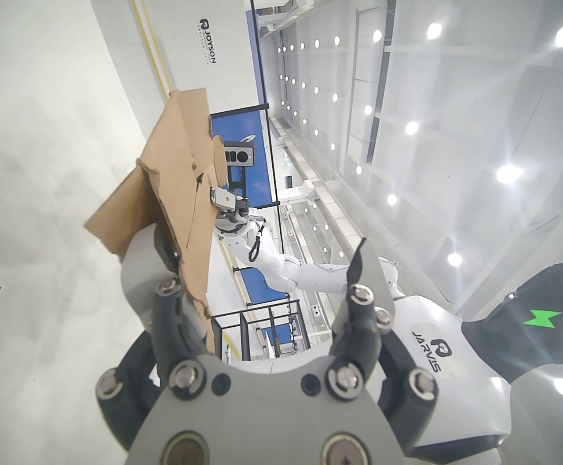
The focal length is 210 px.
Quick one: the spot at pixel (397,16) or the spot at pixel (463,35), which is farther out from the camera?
The spot at pixel (397,16) is the more distant one.

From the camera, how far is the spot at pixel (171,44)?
That's 2.13 metres.

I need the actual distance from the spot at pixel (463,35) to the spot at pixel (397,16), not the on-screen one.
About 1.37 metres apart.

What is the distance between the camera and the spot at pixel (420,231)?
I'd say 4.34 metres.

